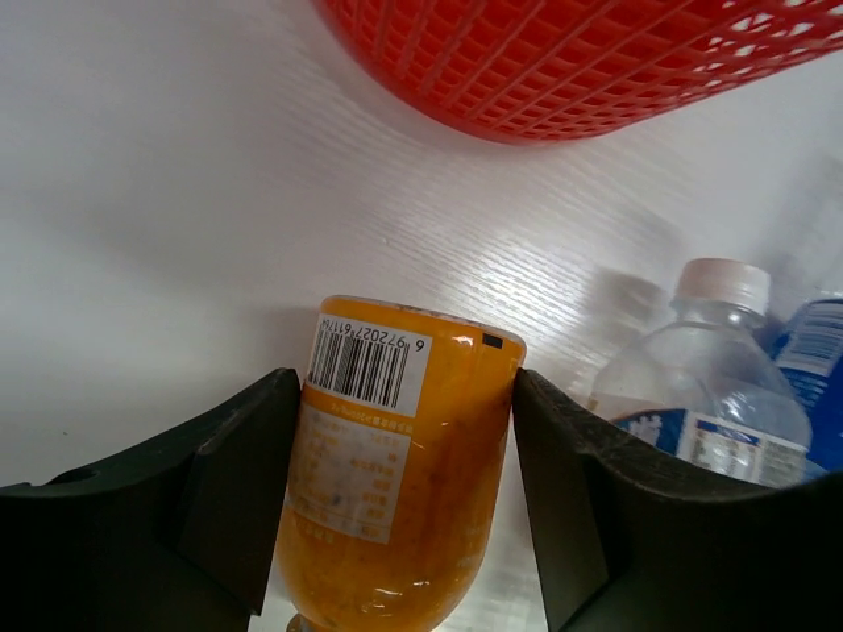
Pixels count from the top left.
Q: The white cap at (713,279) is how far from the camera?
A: around 18.4 centimeters
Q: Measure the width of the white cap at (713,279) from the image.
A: around 1.6 centimeters
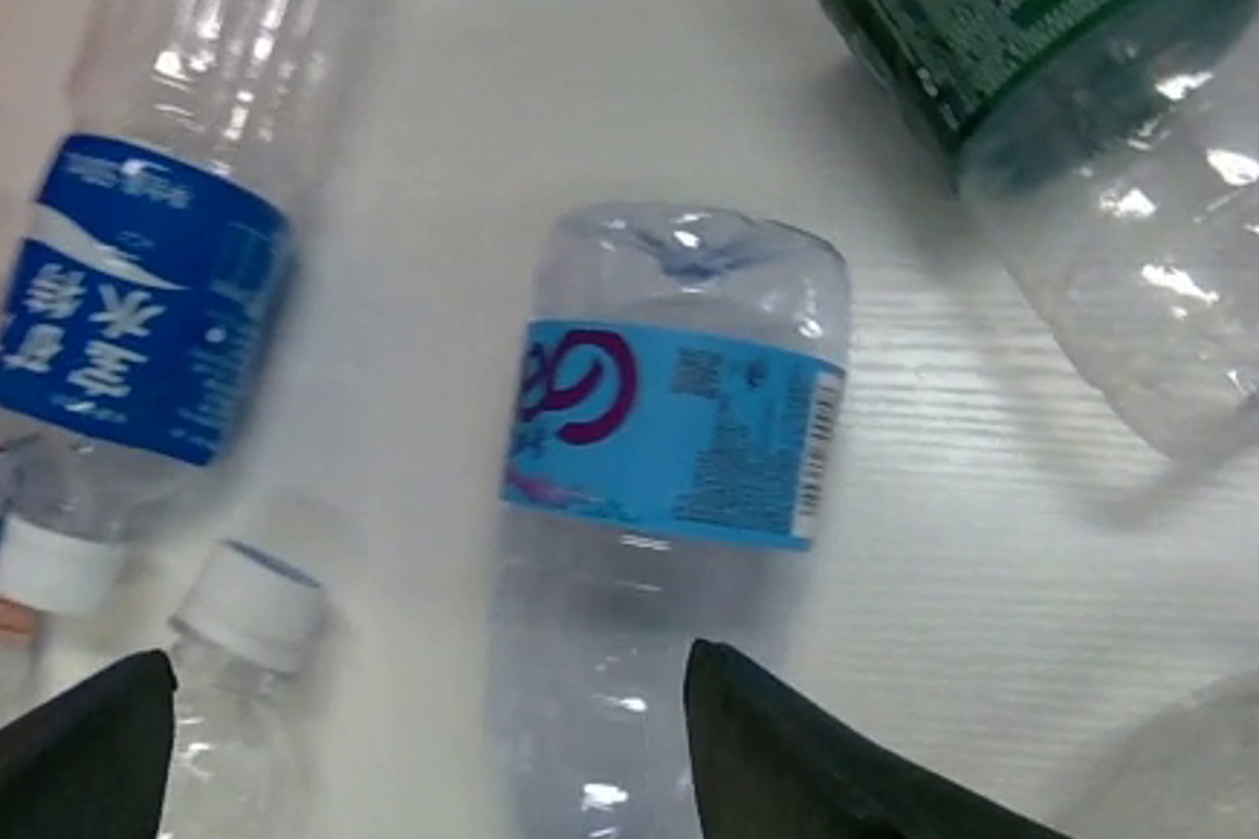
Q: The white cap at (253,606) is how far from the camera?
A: around 25.8 centimeters
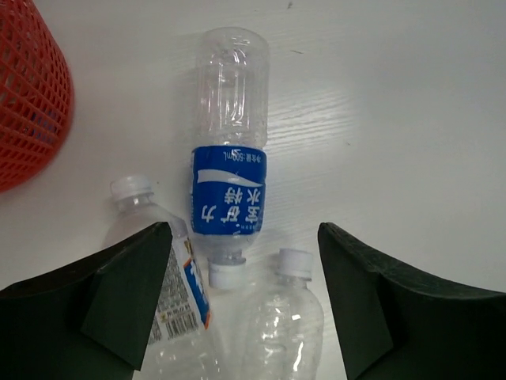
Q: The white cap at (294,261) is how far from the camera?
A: around 25.6 centimeters
